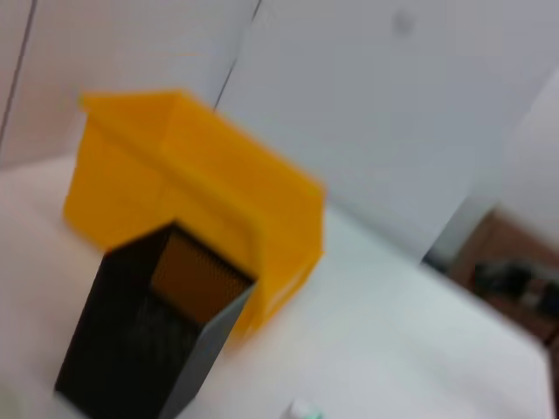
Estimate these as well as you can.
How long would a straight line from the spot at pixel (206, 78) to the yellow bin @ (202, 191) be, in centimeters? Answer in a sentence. The actual distance between the spot at pixel (206, 78) and the yellow bin @ (202, 191) is close to 42.0cm.
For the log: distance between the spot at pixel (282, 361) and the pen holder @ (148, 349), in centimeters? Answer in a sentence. The vector from the spot at pixel (282, 361) to the pen holder @ (148, 349) has a length of 19.1cm.
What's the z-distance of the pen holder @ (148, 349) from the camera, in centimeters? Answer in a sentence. Seen from the camera, the pen holder @ (148, 349) lies at a depth of 29.9cm.
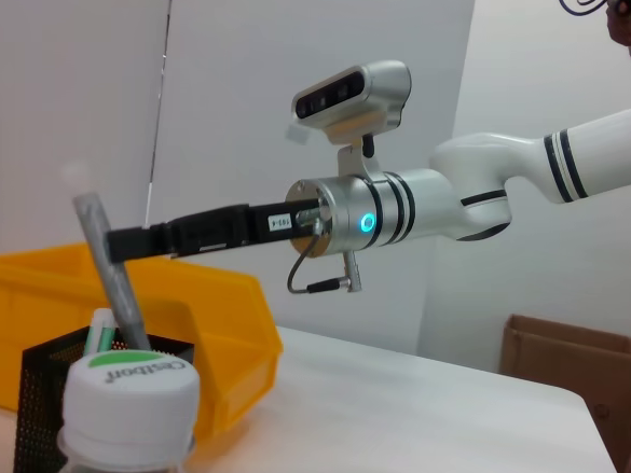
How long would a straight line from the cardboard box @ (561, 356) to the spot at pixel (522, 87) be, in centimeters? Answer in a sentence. The actual distance between the cardboard box @ (561, 356) and the spot at pixel (522, 87) is close to 104.8cm.
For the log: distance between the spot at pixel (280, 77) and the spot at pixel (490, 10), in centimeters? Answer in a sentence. The vector from the spot at pixel (280, 77) to the spot at pixel (490, 10) has a length of 199.0cm.
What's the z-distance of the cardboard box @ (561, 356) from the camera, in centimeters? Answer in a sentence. Seen from the camera, the cardboard box @ (561, 356) lies at a depth of 237.6cm.
